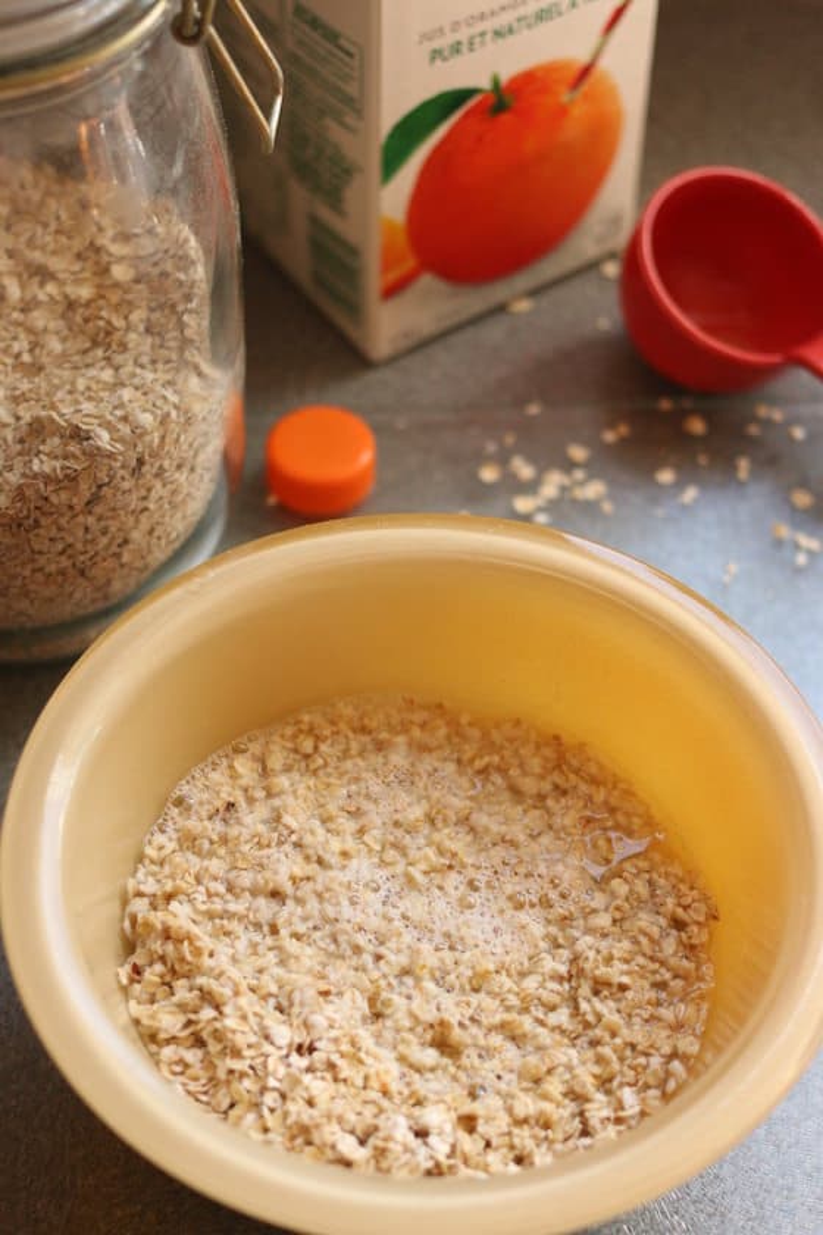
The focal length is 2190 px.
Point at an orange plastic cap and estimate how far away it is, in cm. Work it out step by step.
Pixel: (321, 460)
Endpoints: (266, 471), (376, 449)
Apparent span = √((376 - 266)² + (471 - 449)²) = 112 px
True span ≈ 3.2 cm
Depth = focal length × true span / apparent span = 2190 × 3.2 / 112 = 62.6 cm
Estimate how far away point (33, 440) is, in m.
0.526
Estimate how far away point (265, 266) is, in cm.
69.5
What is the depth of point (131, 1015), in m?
0.491
